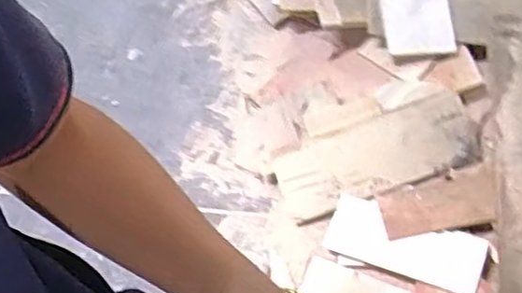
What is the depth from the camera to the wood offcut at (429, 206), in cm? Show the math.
Edges: (384, 225), (497, 189)
Actual span across the view ≈ 28.1 cm
Apparent span = sqrt((497 - 384)^2 + (225 - 189)^2) = 119 px
Focal length ≈ 620 px
Depth = focal length * actual span / apparent span = 620 * 28.1 / 119 = 146.4 cm
